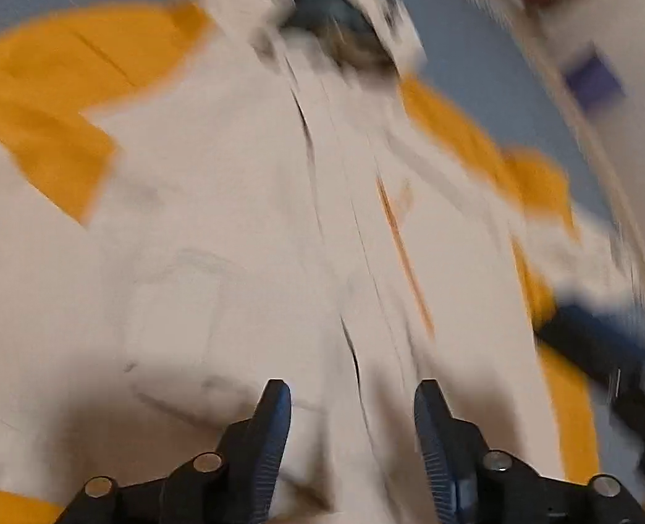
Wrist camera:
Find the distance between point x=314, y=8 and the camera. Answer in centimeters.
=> Looks like 30.4 cm.
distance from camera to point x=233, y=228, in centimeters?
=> 22.7 cm.
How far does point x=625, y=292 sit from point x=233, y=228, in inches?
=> Approximately 29.4 in.
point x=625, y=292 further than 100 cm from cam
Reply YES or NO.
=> NO.
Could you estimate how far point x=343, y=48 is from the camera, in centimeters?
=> About 33.9 cm from the camera.
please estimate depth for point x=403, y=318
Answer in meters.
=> It's roughly 0.263 m from the lens.
